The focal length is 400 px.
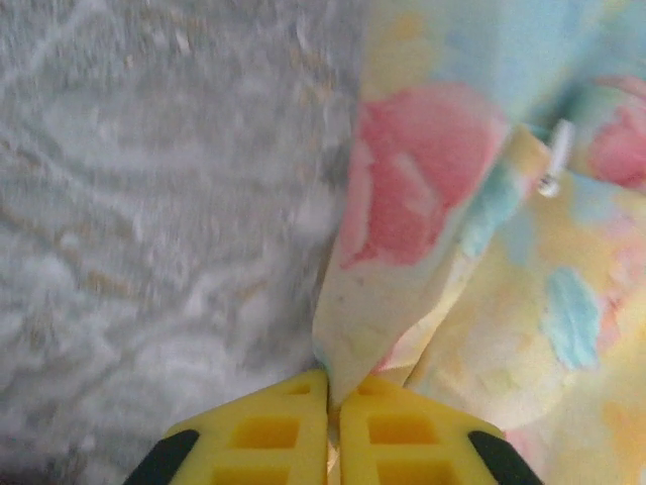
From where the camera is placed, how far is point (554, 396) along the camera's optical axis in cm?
12.5

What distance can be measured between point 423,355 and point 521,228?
49mm

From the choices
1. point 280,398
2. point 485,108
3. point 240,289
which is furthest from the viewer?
point 240,289

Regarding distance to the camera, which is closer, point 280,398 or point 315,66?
point 280,398

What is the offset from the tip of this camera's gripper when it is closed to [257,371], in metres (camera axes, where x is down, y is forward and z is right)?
(0.010, 0.047, -0.026)

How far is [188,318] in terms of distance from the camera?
13.9 cm

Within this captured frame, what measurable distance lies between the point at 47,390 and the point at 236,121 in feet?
0.409

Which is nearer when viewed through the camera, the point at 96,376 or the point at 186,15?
the point at 186,15

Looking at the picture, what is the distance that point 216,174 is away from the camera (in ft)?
0.422

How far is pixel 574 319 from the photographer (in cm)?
11.9

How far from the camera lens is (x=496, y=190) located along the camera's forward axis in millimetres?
114

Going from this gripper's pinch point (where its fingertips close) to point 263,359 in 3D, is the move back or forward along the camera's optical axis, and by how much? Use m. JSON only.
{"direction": "forward", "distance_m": 0.046}

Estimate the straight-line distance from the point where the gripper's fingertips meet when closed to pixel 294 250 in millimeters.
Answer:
52

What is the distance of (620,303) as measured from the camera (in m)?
0.118

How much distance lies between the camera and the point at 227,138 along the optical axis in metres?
0.126

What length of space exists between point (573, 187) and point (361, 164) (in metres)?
0.062

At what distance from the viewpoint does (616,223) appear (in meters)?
0.114

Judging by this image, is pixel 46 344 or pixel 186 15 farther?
pixel 46 344

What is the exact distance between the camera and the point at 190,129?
12.7 centimetres

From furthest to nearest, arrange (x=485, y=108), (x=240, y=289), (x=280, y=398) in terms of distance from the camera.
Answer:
(x=240, y=289)
(x=485, y=108)
(x=280, y=398)

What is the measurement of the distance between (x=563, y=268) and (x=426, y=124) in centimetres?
5.9

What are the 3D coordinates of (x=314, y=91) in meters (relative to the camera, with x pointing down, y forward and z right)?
(-0.046, 0.121, -0.004)

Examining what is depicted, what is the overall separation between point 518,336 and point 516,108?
6.8cm

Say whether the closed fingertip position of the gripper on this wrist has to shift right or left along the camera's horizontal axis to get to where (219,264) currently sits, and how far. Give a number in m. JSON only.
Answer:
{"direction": "left", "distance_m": 0.038}

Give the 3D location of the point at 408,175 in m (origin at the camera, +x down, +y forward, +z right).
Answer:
(-0.019, 0.112, 0.023)

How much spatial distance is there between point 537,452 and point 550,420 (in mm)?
12

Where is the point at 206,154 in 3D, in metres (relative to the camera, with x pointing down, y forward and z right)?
(-0.029, 0.128, -0.039)
